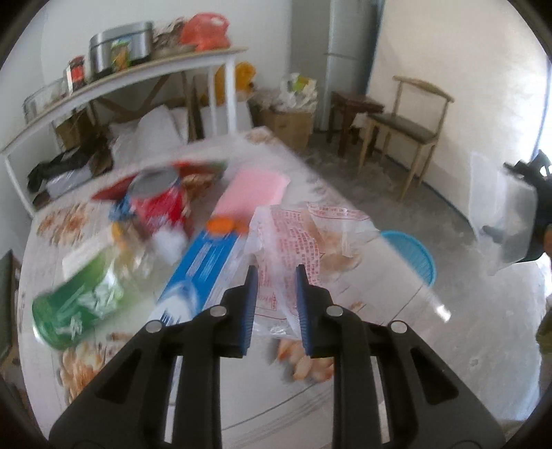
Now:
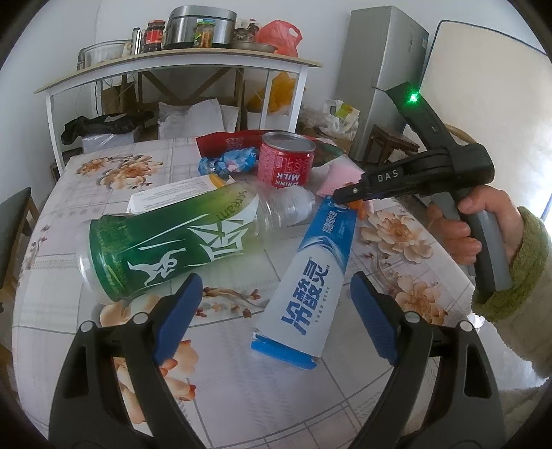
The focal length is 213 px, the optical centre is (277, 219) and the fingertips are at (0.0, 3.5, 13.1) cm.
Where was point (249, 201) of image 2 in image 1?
[107, 270]
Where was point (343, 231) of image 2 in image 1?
[211, 268]
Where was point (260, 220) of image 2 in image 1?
[121, 282]
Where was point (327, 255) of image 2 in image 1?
[181, 304]
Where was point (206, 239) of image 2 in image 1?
[91, 303]
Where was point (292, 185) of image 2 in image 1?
[162, 226]
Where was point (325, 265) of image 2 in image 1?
[177, 315]
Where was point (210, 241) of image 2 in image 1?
[93, 304]
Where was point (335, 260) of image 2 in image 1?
[188, 307]
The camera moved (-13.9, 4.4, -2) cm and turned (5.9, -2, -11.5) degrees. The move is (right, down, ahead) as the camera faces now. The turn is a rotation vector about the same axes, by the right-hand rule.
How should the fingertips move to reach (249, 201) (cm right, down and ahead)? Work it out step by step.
In image 1: (107, 270)
Lens distortion: too large to triangulate
Estimated depth ≈ 17.0 cm
Right of the camera = (x − centre x) × depth / focal length = (249 − 277) × 17.0 / 213 = -2.2 cm
Down from the camera = (y − centre y) × depth / focal length = (201 − 219) × 17.0 / 213 = -1.4 cm
Offset = (right, down, depth) − fingertips = (-2.2, -1.4, 17.0) − (0.0, 3.5, 13.1) = (-2.2, -4.9, 3.9) cm
Is that point where the fingertips would close? no
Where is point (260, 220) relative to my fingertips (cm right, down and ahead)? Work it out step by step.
In image 1: (121, 282)
Lens distortion: too large to triangulate
Estimated depth ≈ 17.4 cm
Right of the camera = (x − centre x) × depth / focal length = (260 − 277) × 17.4 / 213 = -1.4 cm
Down from the camera = (y − centre y) × depth / focal length = (220 − 219) × 17.4 / 213 = 0.1 cm
Offset = (right, down, depth) − fingertips = (-1.4, 0.1, 17.4) − (0.0, 3.5, 13.1) = (-1.4, -3.4, 4.3) cm
Is that point where the fingertips would close? no
